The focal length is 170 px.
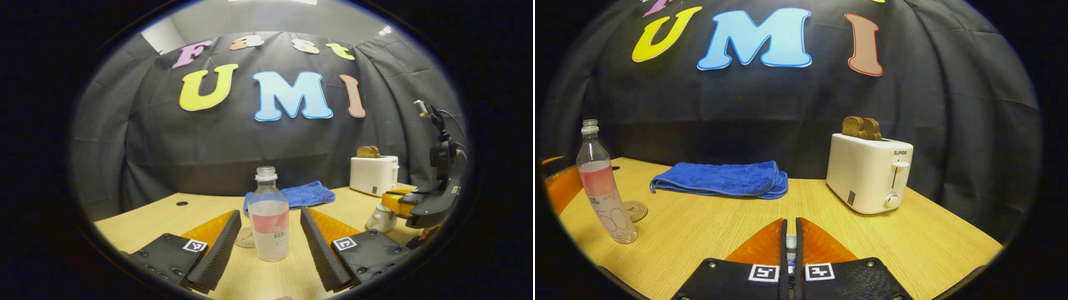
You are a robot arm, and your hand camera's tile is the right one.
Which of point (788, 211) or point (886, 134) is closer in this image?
point (788, 211)

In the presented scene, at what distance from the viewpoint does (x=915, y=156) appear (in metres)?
0.53

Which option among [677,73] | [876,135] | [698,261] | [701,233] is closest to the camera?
[698,261]

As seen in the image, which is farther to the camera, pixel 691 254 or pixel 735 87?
pixel 735 87

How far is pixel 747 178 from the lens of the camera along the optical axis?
1.295 feet

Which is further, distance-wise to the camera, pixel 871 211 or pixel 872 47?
pixel 872 47

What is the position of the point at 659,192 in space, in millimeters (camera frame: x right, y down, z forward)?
(-349, 123, 295)

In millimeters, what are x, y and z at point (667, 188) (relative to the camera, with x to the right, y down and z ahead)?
(-335, 113, 313)

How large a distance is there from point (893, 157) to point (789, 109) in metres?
0.32

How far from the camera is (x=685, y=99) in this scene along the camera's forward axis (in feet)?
1.37

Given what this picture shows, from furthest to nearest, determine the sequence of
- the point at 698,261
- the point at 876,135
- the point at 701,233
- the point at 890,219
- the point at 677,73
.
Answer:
the point at 677,73 → the point at 876,135 → the point at 890,219 → the point at 701,233 → the point at 698,261

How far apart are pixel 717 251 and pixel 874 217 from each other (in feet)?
0.95

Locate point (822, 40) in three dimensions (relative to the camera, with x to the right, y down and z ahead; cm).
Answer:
(7.7, -41.0, 44.5)

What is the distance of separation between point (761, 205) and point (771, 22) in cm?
62.8

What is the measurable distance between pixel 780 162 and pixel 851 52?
47.9 cm

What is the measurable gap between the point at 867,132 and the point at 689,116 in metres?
0.51

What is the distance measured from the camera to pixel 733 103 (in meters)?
0.45

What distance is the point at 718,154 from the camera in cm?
47.4

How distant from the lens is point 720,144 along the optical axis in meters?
0.47

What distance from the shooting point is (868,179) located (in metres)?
0.29

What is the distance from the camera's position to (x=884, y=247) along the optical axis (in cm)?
19.7

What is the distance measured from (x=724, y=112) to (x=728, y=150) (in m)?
0.13

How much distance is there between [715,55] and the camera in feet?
1.32
